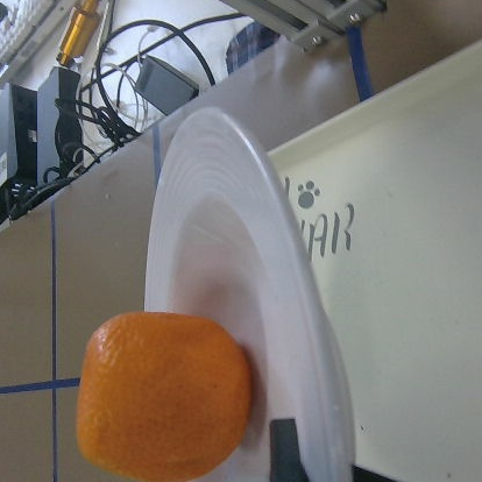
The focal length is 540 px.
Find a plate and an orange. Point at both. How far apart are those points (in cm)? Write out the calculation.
Plate: pixel (227, 257), depth ≈ 21.2 cm
Orange: pixel (164, 391), depth ≈ 19.7 cm
Offset across the image ≈ 5.3 cm
Depth offset = 21.2 − 19.7 = 1.5 cm
Distance = √(offset across the image² + depth offset²) = √(5.3² + 1.5²) = 5.5 cm
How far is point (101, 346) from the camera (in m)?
0.20
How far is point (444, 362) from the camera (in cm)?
29.7
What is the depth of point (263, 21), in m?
0.35
